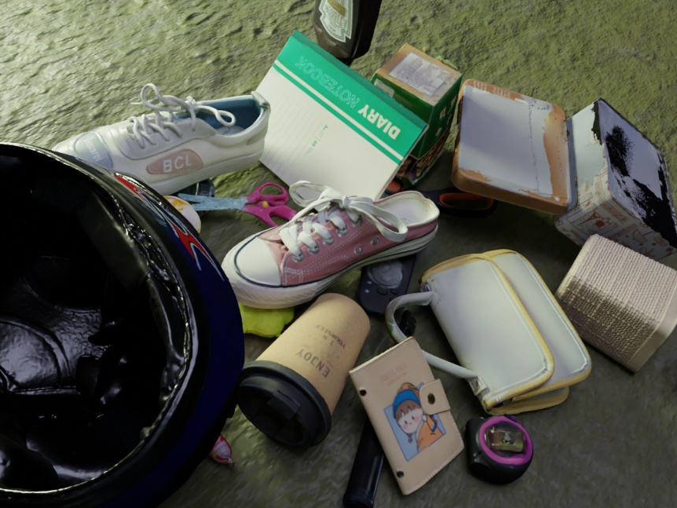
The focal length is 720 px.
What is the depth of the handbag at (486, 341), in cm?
70.9
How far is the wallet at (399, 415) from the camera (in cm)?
64.1
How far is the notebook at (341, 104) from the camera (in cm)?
81.4
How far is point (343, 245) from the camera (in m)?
0.664
